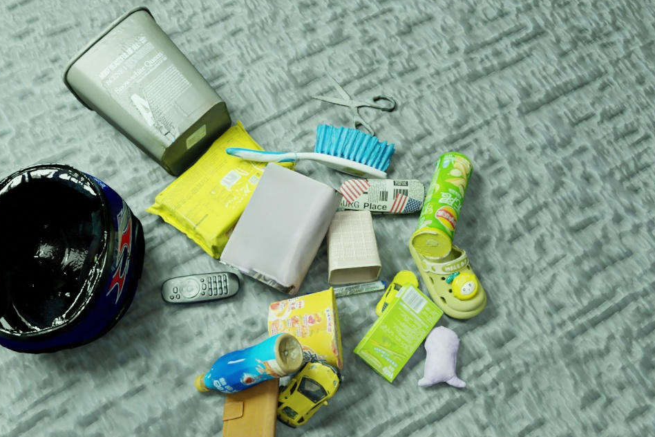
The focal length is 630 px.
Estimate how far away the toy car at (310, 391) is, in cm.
102.1
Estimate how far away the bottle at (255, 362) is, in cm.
100.4
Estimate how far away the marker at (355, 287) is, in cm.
114.1
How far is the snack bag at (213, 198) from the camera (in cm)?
115.9
